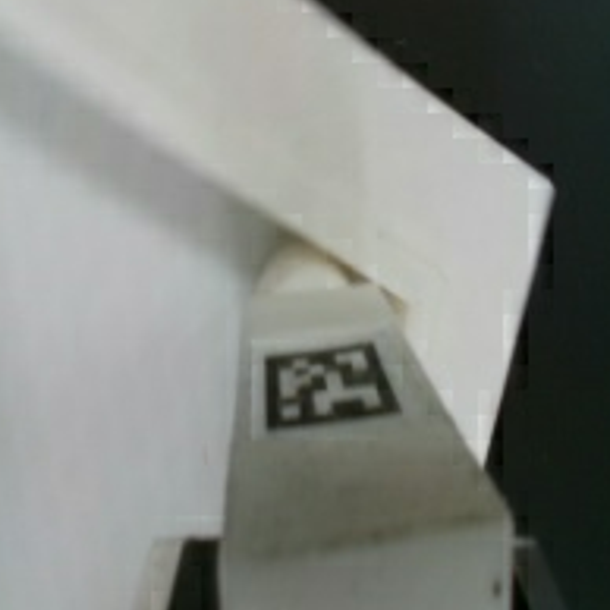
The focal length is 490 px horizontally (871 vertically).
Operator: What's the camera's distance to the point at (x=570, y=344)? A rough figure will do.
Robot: About 156 mm
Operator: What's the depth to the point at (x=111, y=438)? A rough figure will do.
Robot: About 145 mm
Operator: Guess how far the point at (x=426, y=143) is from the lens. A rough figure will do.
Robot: About 115 mm
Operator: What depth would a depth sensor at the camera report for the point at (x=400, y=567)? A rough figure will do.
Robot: About 60 mm
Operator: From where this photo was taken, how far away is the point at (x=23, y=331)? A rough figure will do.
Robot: About 139 mm
